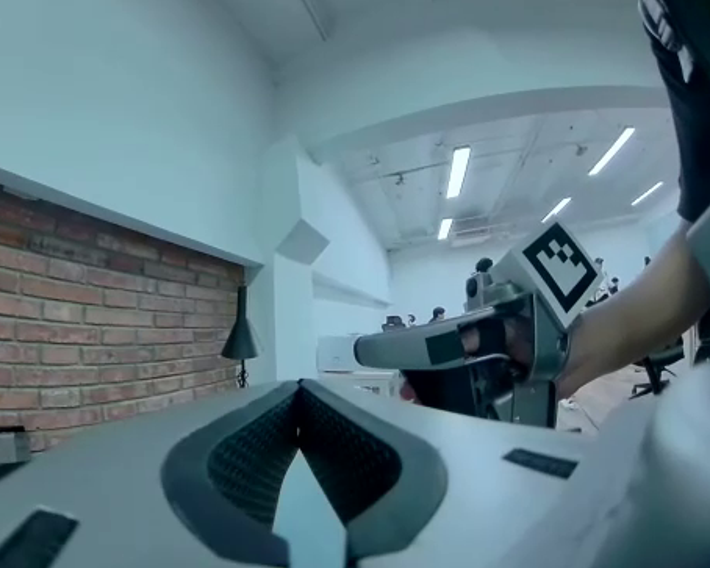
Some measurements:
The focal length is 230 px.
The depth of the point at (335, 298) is 2549 millimetres.
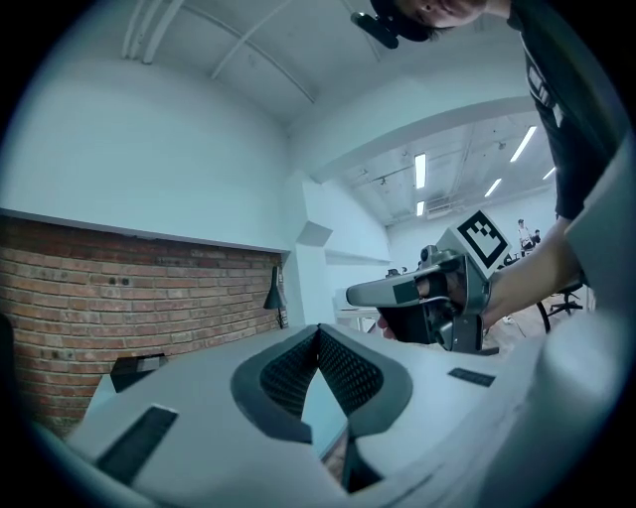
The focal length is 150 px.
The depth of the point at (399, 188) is 3338 millimetres.
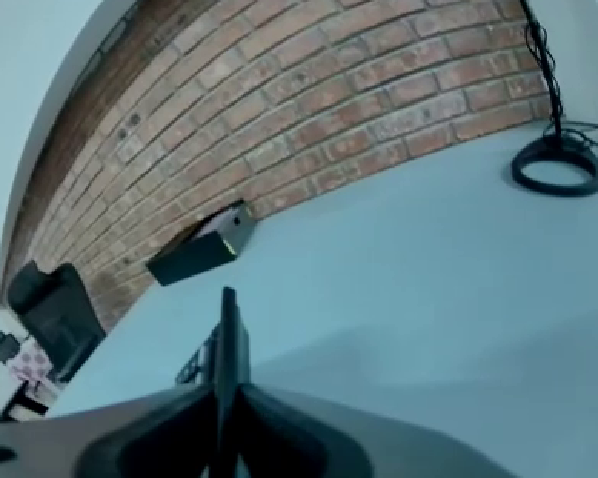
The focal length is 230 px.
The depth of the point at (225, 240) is 448 millimetres.
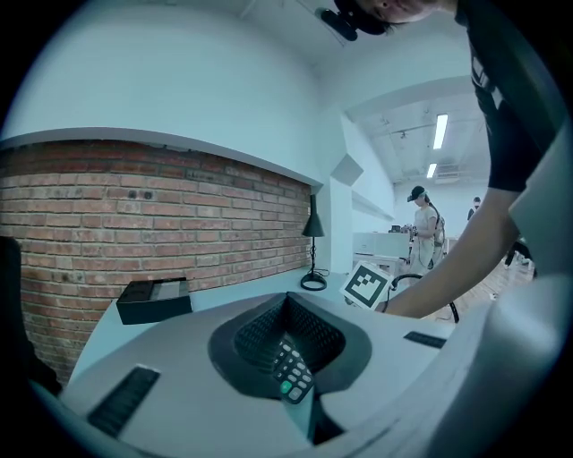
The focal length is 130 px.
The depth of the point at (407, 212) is 3864 millimetres.
